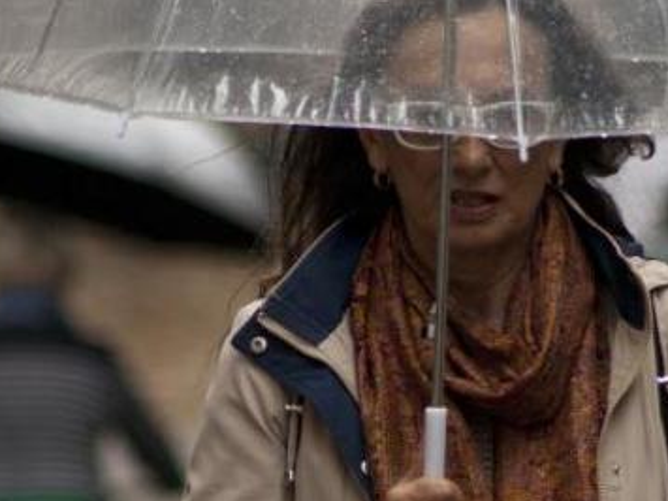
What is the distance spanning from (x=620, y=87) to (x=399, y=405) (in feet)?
1.34

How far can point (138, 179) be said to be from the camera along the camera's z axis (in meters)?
19.6

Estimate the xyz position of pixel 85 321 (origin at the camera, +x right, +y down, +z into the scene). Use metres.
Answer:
(-0.81, 0.23, 24.09)

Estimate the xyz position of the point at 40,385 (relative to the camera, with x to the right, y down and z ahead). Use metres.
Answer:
(-0.76, 0.35, 18.96)

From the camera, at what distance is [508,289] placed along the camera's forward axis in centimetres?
794

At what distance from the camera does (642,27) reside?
780 cm

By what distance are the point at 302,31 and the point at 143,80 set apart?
0.66ft

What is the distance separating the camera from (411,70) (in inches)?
302

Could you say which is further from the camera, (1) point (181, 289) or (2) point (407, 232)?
(1) point (181, 289)

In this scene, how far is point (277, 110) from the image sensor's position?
7666mm

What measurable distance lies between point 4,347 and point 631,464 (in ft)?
37.1

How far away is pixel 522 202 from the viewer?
25.8ft

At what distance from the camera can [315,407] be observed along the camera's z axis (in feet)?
25.6

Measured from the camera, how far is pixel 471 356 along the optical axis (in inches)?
308

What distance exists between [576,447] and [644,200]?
25.4 ft

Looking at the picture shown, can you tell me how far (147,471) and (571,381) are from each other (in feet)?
38.1

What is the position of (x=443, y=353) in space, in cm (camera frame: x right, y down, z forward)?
(11, 11, 765)

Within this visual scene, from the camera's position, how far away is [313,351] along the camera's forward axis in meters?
7.83

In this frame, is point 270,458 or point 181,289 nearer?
point 270,458

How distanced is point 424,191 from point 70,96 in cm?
39
